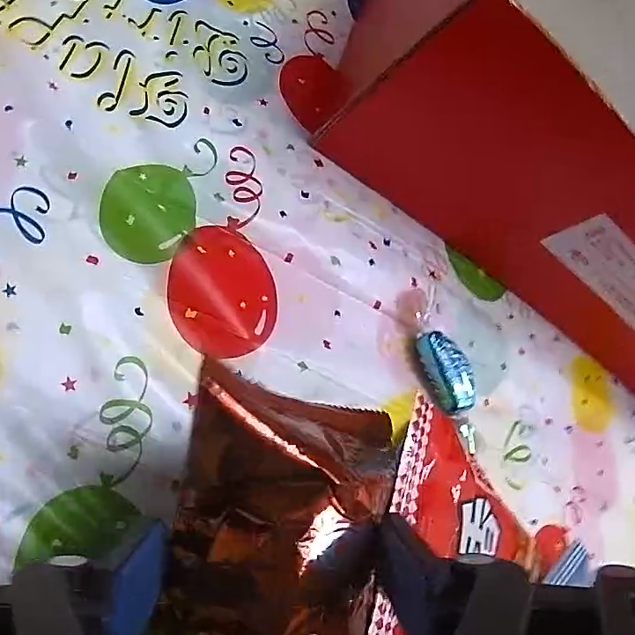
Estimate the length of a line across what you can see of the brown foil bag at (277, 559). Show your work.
Physical size ~ 4.4 cm
Endpoints: (172, 538), (370, 579)
Size in pixels = sqrt((370 - 172)**2 + (579 - 538)**2) = 202 px
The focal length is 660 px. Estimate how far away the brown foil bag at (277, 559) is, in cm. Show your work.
Depth = focal length * physical size / size in pixels = 660 * 4.4 / 202 = 14.4 cm
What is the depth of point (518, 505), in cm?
26.8
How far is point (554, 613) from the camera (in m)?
0.087
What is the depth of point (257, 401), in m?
0.139
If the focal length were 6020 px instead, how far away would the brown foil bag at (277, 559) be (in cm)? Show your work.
Depth = focal length * physical size / size in pixels = 6020 * 4.4 / 202 = 131.1 cm
